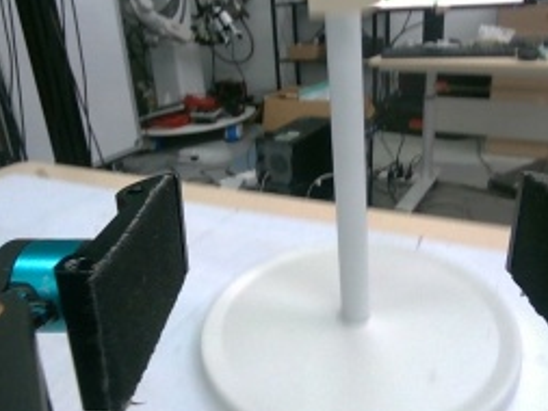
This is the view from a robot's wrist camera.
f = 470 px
I'd like to know which is nearer the camera: point 135,277 or point 408,74. Reply in plain English.
Answer:
Closer: point 135,277
I'd like to know which is nearer the camera: point 29,189 or point 419,48. Reply in plain English.
Answer:
Closer: point 29,189
I'd like to know which is nearer the camera: point 172,139 or point 42,150. Reply in plain English.
Answer:
Closer: point 42,150
Tell me the distance between the camera and point 458,347. Reply in plain English.
Answer:
Approximately 28 cm.
Compute the norm of the vector from point 172,139 to point 42,150. Reply in plain English.
Answer:
roughly 122 cm
